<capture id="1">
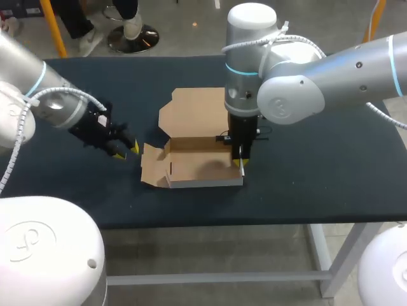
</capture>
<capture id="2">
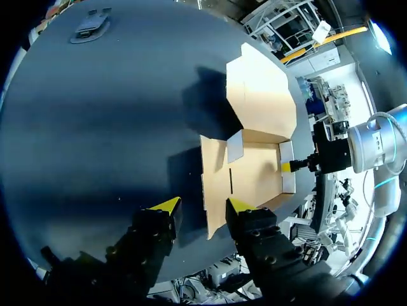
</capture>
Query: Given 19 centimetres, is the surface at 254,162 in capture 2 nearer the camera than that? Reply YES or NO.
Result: NO
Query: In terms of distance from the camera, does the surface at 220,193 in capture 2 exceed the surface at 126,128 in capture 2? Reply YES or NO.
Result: YES
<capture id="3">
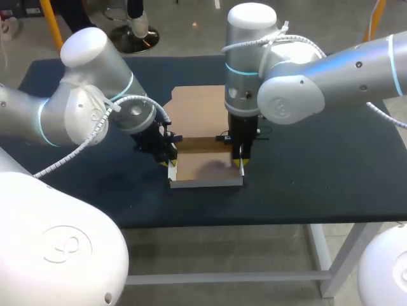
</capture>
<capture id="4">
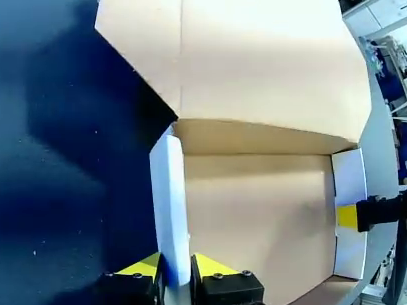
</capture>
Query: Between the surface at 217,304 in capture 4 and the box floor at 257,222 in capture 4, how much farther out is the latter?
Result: Close to 7.7 centimetres.
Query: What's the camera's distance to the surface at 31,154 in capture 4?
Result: About 8.6 centimetres from the camera.
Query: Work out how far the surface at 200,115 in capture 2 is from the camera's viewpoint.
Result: 20.4 centimetres or so.
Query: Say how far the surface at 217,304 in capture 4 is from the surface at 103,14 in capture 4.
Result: roughly 11.9 centimetres
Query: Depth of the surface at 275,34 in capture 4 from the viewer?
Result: 10.4 centimetres from the camera.
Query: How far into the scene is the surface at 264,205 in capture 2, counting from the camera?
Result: That's 24.8 centimetres.
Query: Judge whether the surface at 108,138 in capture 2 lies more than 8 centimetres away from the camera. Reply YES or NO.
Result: YES
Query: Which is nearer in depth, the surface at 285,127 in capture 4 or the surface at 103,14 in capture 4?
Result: The surface at 103,14 in capture 4.
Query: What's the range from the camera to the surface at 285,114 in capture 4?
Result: Maybe 10.6 centimetres.
